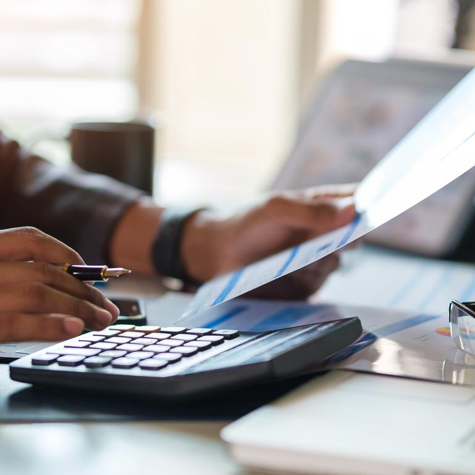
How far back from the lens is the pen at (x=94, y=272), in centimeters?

67.6 centimeters

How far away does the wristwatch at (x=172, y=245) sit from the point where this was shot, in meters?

0.973 meters

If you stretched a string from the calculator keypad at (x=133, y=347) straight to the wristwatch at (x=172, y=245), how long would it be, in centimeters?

34.9 centimeters

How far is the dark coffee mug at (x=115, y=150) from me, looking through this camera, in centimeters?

107.9 centimeters

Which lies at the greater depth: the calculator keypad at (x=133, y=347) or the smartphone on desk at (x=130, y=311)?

the smartphone on desk

